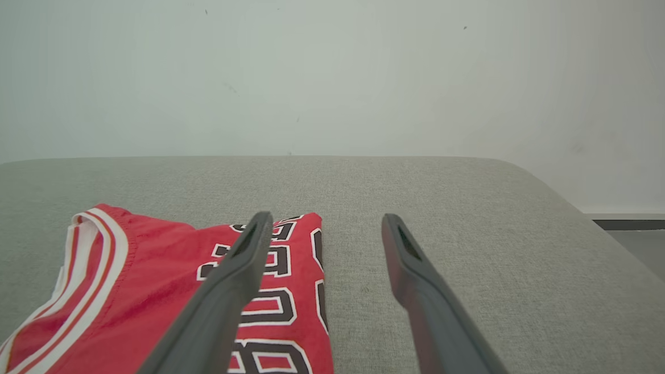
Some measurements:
Seen from the camera, the spot at (x=585, y=324) lies at a depth of 0.199 m.
Seen from the camera, the spot at (x=93, y=147) lies at a depth of 0.767 m.
Seen from the camera, the spot at (x=246, y=137) lies at a depth of 0.715 m.
Seen from the camera, the spot at (x=518, y=265) lies at a depth of 0.245 m.
Seen from the camera, the spot at (x=53, y=314) lies at a depth of 0.173 m.
